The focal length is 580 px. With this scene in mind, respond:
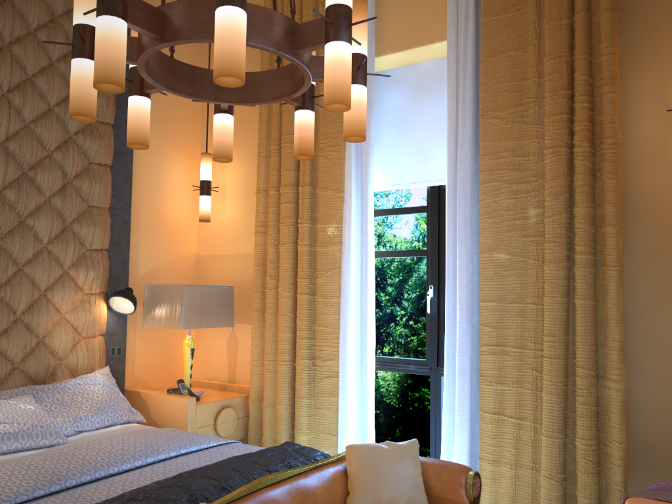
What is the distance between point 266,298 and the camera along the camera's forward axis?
4093 millimetres

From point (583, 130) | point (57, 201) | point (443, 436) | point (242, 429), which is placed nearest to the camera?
point (583, 130)

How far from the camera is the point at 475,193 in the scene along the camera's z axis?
344 centimetres

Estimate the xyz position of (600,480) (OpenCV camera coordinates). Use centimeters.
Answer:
(134, 109, 295)

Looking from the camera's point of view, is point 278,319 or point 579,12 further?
point 278,319

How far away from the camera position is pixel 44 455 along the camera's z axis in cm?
266

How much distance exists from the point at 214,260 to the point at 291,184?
107cm

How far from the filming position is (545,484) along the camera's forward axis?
9.86 feet

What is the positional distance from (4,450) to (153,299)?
138 centimetres

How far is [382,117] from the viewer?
4.18m

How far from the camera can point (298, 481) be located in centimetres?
240

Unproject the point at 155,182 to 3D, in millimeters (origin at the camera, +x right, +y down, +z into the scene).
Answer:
(-1380, -624, 4457)

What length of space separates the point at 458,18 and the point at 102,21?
2513mm

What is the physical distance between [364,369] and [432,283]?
0.73m

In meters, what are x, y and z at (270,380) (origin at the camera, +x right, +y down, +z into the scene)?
(-0.46, 0.81, 4.04)

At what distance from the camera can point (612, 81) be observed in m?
2.97

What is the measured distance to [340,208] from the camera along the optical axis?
12.7ft

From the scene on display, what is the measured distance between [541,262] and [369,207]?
1175 millimetres

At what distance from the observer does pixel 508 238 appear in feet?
10.7

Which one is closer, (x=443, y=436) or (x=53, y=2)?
(x=443, y=436)

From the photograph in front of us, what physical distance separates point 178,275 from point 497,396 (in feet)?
8.67

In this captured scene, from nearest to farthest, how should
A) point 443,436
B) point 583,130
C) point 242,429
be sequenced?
point 583,130, point 443,436, point 242,429
